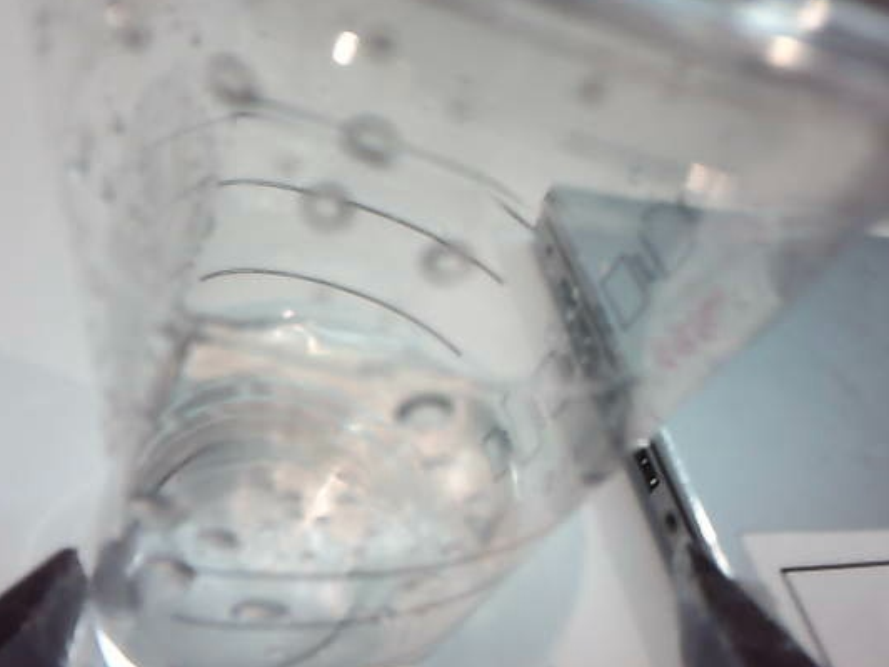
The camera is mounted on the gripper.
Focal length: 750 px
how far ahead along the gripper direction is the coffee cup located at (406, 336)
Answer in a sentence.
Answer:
Counting only the direction the gripper points, the coffee cup located at (406, 336) is ahead of the jaw tips by 11.6 centimeters.
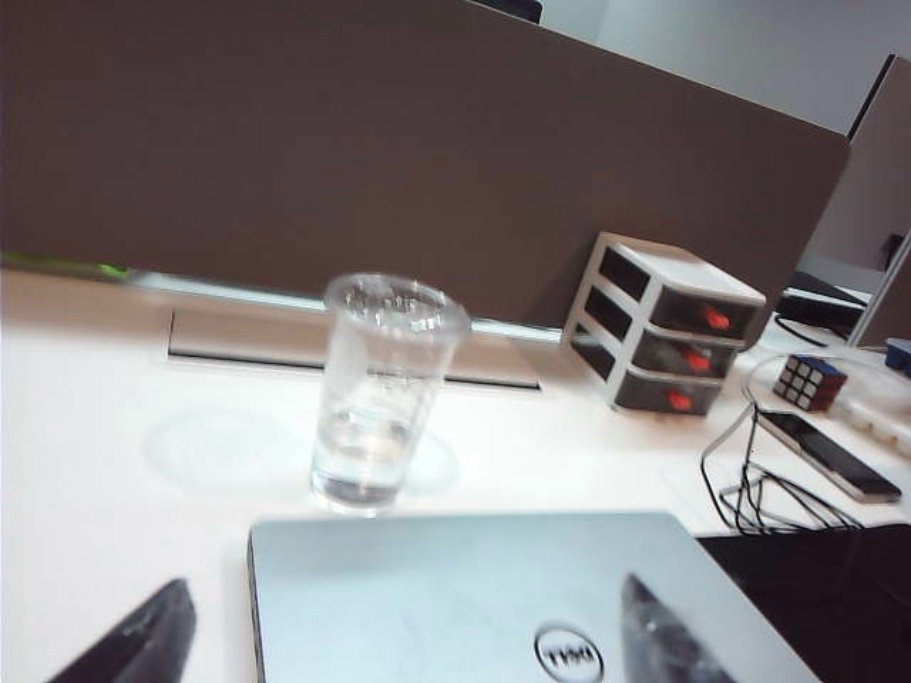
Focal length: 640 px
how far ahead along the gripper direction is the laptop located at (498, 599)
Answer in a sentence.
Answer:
Counting only the direction the gripper points, the laptop located at (498, 599) is ahead of the jaw tips by 19.3 centimeters.
